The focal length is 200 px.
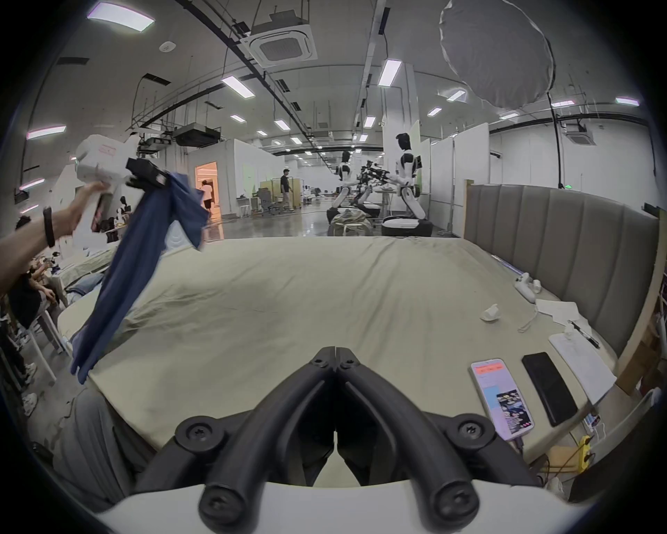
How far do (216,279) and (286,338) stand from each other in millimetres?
413

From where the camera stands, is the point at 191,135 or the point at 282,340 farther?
the point at 191,135

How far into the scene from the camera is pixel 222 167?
6101 mm

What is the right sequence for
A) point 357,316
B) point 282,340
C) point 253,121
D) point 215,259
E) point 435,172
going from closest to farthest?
1. point 282,340
2. point 357,316
3. point 215,259
4. point 435,172
5. point 253,121

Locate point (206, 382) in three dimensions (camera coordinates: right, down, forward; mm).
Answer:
(-203, 183, 238)

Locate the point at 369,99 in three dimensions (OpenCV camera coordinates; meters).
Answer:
(1.314, -6.132, 5.439)

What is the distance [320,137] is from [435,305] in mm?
9033

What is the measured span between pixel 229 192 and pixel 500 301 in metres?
8.04

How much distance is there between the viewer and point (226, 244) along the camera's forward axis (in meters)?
1.09

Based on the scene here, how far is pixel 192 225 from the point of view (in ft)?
1.25

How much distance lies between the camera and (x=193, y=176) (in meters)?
6.09

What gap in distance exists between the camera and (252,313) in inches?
16.85

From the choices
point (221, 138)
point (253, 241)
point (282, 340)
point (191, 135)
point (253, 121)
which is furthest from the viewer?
point (253, 121)

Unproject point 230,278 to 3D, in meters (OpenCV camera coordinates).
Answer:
(-0.351, 0.039, 0.613)

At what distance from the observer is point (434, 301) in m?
0.45

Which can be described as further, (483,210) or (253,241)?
(253,241)

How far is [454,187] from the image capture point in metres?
2.79

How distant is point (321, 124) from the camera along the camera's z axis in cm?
718.4

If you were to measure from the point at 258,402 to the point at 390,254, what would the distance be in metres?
0.72

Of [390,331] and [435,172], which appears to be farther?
[435,172]

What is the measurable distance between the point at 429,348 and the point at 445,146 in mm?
3921

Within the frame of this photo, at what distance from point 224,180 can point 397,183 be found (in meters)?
6.63

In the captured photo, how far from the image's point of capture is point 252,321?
399mm
